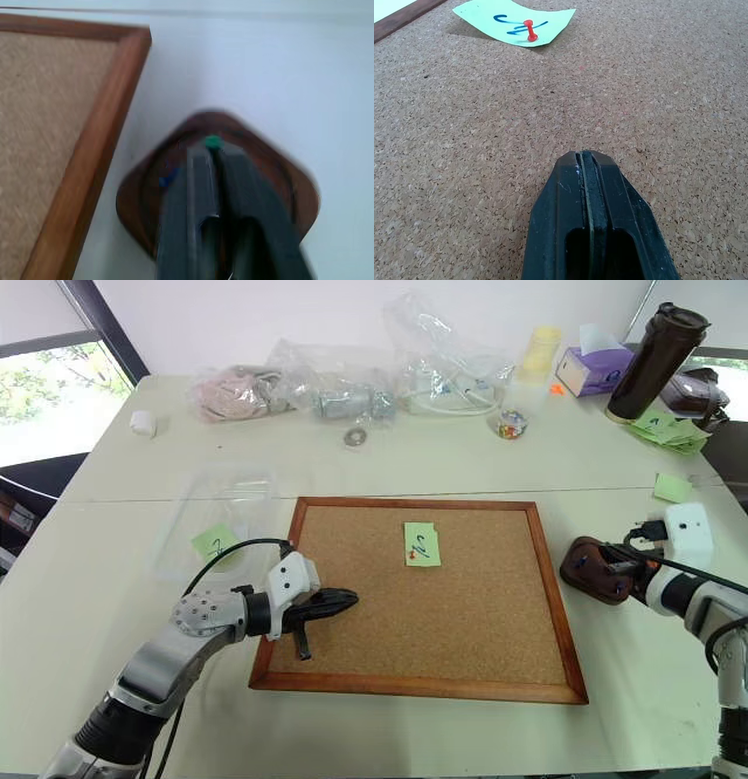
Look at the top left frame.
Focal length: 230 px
The green pushpin @ (212, 142) vs the tray @ (134, 198): is the first one farther from the camera?
A. No
B. Yes
A
Could you check which is nearer to the camera, the point at (107, 169) or the point at (322, 255)?
A. the point at (322, 255)
B. the point at (107, 169)
A
Nearer to camera: the point at (12, 260), or the point at (183, 98)?
A. the point at (12, 260)
B. the point at (183, 98)
A
Can you tell how far the point at (11, 54) is from the camera?
A. 18.2 centimetres
B. 28.4 centimetres
A
What is the depth value of the point at (82, 76)?
A. 49.0 centimetres
B. 16.8 centimetres
C. 28.7 centimetres
D. 83.7 centimetres
B
Determine the distance from the green pushpin @ (212, 142) to the point at (322, 255).
A. 7.7 centimetres
B. 14.7 centimetres
A
